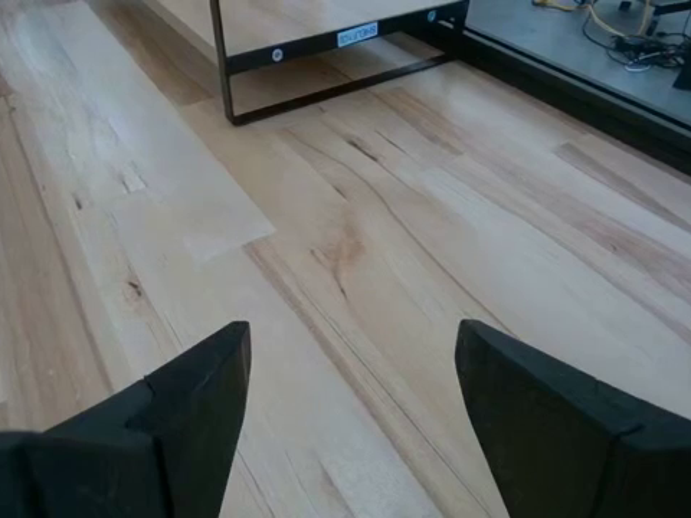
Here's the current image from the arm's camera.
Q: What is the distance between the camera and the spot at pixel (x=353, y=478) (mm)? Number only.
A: 155
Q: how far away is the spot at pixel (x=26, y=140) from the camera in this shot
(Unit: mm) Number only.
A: 284
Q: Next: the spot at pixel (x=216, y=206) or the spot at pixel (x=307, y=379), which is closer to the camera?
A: spot at pixel (x=307, y=379)
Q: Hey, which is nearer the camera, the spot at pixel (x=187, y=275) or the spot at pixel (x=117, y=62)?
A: spot at pixel (x=187, y=275)
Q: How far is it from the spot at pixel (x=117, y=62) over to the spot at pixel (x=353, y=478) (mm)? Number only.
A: 367
